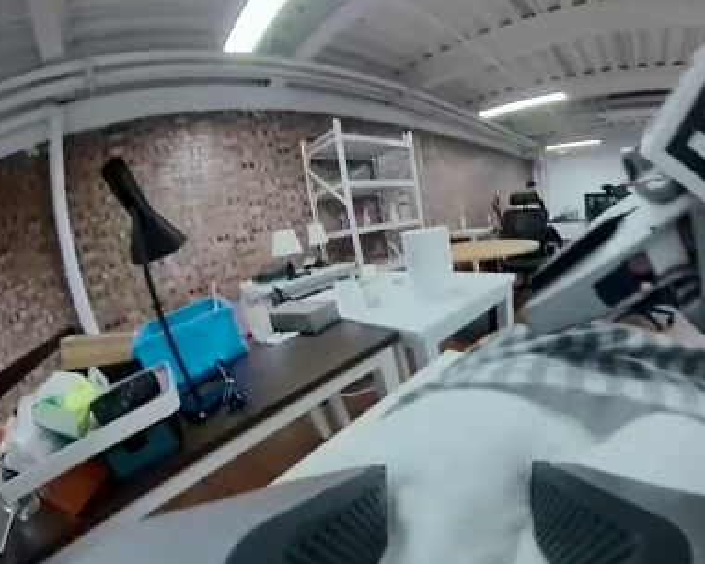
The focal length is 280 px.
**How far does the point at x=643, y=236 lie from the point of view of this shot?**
Approx. 9 centimetres

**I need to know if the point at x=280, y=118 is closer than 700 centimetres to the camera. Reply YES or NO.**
YES

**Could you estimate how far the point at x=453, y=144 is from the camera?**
Approx. 430 centimetres

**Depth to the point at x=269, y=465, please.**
Approx. 137 centimetres

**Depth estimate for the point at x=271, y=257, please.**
Approx. 281 centimetres

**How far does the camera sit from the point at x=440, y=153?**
Approx. 413 centimetres

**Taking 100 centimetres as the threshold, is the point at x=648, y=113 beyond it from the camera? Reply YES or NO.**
YES

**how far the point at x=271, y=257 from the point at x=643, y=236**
Approx. 288 centimetres

